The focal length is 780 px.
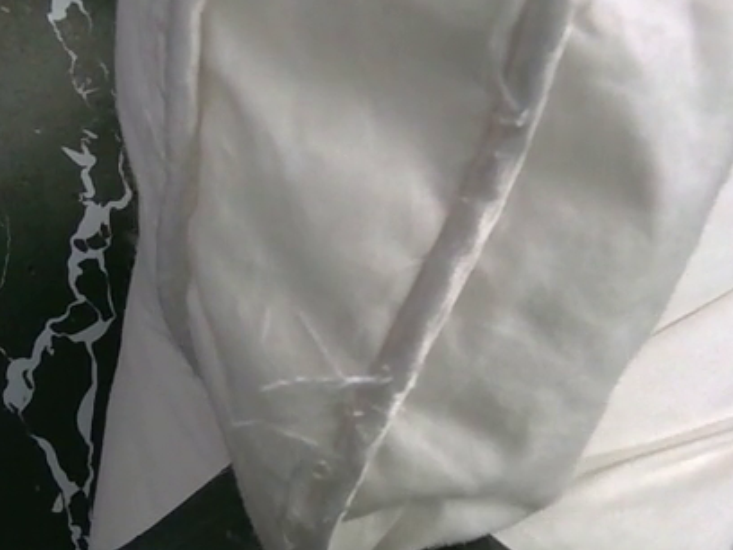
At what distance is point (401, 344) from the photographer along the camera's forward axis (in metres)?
0.083

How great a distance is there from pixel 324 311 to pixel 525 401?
2.5 centimetres

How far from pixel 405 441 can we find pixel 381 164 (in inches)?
1.18

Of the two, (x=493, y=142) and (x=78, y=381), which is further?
(x=78, y=381)

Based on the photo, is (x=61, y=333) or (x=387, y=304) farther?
(x=61, y=333)

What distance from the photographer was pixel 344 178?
85 millimetres

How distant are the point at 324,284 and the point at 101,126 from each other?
0.886ft

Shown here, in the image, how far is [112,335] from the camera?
0.316 meters

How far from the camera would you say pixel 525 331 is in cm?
8.8

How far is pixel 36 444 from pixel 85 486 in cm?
2.6

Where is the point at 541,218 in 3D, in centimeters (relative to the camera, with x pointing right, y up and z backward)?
(2.0, 0.6, -9.0)

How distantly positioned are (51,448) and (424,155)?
0.857ft

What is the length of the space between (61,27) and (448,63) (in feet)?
0.916

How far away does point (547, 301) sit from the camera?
0.089m

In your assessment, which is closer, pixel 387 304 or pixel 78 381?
pixel 387 304

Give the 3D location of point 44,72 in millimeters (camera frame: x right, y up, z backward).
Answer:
(-130, 81, -313)

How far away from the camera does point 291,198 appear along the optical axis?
0.084 m

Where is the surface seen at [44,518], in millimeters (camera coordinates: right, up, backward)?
(-126, -95, -293)

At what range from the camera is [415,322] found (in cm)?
8.4

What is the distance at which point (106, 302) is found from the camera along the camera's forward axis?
317 mm

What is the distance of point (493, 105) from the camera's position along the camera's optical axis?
87 mm
